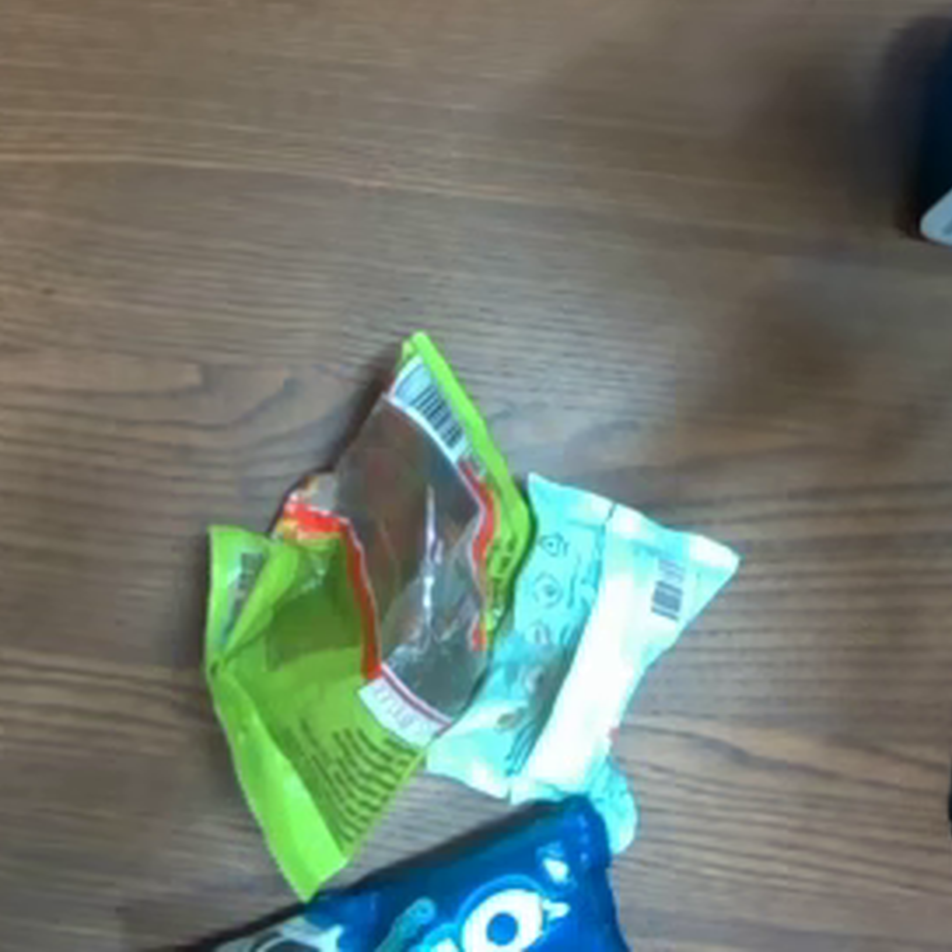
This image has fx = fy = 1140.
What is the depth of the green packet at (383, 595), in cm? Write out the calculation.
Real size ≈ 14.5 cm
Opposite edges: (231, 743), (510, 473)
Apparent size = √((510 - 231)² + (743 - 473)²) = 388 px
Depth = focal length × real size / apparent size = 1140 × 14.5 / 388 = 42.6 cm
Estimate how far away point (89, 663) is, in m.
0.452
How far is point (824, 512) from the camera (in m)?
0.482
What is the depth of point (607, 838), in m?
0.431
